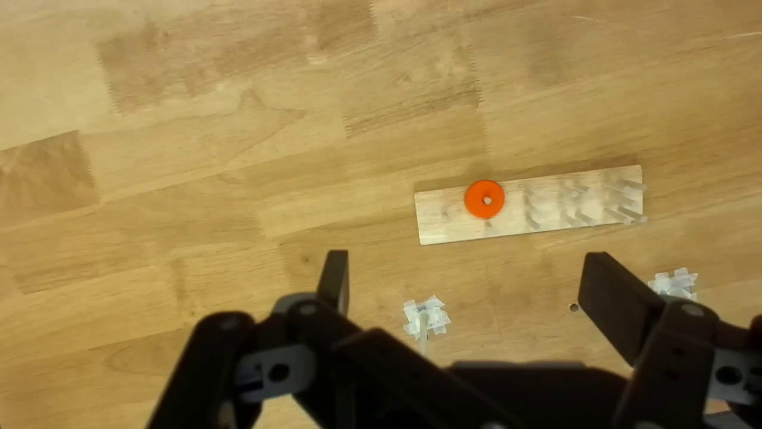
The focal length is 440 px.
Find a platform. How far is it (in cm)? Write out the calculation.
Pixel: (512, 205)
Edge pixels: (417, 220), (642, 193)
Apparent span = sqrt((642 - 417)^2 + (220 - 193)^2) = 227 px
True span ≈ 21.4 cm
Distance = focal length * true span / apparent span = 440 * 21.4 / 227 = 41.5 cm
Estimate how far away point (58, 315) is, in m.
0.493
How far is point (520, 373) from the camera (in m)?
0.094
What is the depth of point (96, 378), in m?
0.507
